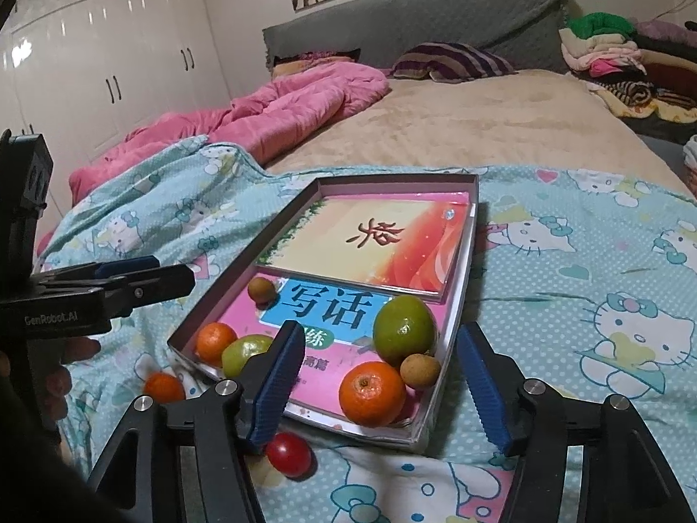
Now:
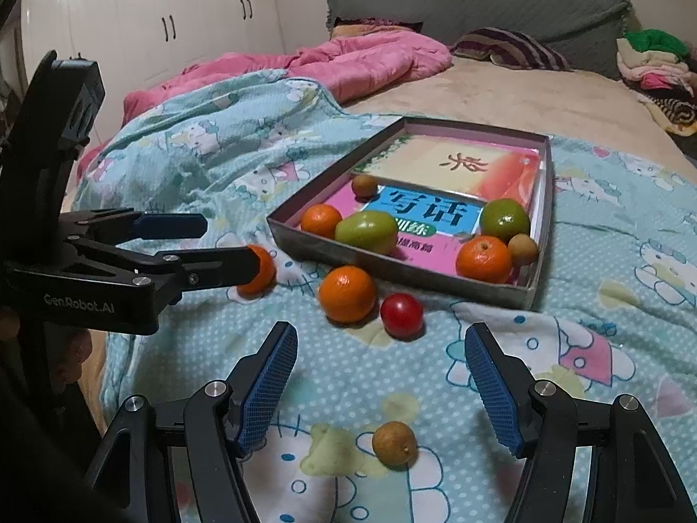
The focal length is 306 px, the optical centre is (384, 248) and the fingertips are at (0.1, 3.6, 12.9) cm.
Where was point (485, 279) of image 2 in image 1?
[369, 420]
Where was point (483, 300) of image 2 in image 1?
[368, 444]
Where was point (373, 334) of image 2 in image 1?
[265, 472]
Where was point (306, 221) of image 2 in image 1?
[200, 345]
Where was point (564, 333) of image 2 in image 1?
[462, 483]
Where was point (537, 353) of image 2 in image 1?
[432, 501]
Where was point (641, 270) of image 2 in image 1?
[590, 359]
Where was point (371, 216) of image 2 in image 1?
[254, 338]
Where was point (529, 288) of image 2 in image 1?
[413, 439]
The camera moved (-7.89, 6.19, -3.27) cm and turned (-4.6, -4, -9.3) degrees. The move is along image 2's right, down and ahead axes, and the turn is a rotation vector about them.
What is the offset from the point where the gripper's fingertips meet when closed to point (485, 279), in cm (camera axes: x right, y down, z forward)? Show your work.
In image 1: (369, 420)
Lens distortion: too large to triangulate
Depth ≈ 19.1 cm
Right of the camera ≈ 6.6 cm
Down from the camera ≈ 2.0 cm
From the fingertips = (right, down, depth) − fingertips = (6.6, 2.0, 19.1) − (0.1, 3.6, 12.9) = (6.5, -1.6, 6.2) cm
If I closed now, would that point be between the fingertips? no
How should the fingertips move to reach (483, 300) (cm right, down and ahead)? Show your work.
In image 1: (368, 444)
Lens distortion: too large to triangulate
Depth ≈ 18.5 cm
Right of the camera ≈ 6.3 cm
Down from the camera ≈ 3.3 cm
From the fingertips = (right, down, depth) − fingertips = (6.3, 3.3, 18.5) − (0.1, 3.6, 12.9) = (6.2, -0.3, 5.6) cm
If I closed now, would that point be between the fingertips? no
